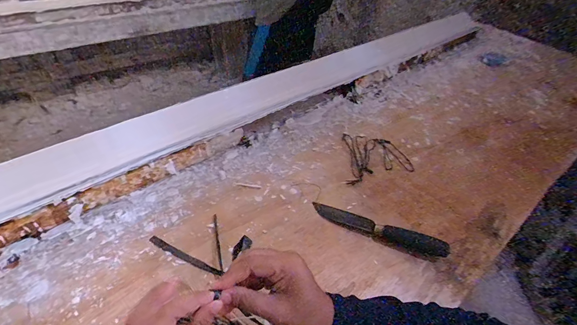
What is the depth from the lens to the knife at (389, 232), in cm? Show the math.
Edge pixels: (318, 213), (450, 253)
True size across the line of sight ≈ 22.3 cm
Apparent size = √((450 − 318)² + (253 − 213)²) = 138 px
Focal length ≈ 320 px
Depth = focal length × true size ÷ apparent size = 320 × 22.3 ÷ 138 = 51.7 cm
